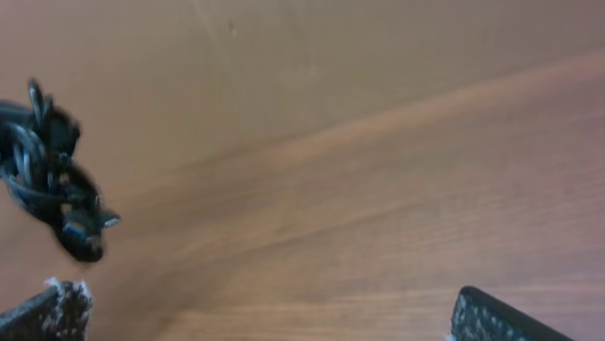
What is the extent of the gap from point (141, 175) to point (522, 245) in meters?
0.757

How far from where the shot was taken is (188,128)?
29.03 inches

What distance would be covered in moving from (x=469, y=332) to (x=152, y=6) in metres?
0.675

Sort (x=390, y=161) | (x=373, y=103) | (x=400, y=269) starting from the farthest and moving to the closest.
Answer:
(x=373, y=103) → (x=390, y=161) → (x=400, y=269)

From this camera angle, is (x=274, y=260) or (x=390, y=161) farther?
(x=390, y=161)

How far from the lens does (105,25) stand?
2.101 ft

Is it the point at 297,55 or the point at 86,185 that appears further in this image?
the point at 297,55

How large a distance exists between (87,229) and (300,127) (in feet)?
1.548

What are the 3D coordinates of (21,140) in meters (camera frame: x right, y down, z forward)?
(-0.227, -0.024, 0.279)

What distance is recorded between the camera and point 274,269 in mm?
433

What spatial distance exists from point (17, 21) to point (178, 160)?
1.324ft

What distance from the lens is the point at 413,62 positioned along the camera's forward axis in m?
0.593

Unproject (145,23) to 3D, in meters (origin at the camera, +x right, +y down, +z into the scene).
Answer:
(-0.277, -0.259, 0.626)

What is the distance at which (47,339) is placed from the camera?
0.235 feet

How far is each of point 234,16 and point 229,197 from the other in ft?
0.983

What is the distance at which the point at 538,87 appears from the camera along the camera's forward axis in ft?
1.703

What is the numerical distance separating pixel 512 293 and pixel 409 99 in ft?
1.278

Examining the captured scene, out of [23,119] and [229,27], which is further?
[229,27]

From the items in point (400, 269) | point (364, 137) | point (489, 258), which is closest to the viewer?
point (489, 258)

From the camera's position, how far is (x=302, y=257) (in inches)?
16.94

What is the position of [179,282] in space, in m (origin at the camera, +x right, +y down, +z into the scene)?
(-0.165, 0.149, 0.483)

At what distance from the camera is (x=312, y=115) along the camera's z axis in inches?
26.61

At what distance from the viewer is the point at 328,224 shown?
46.1 centimetres
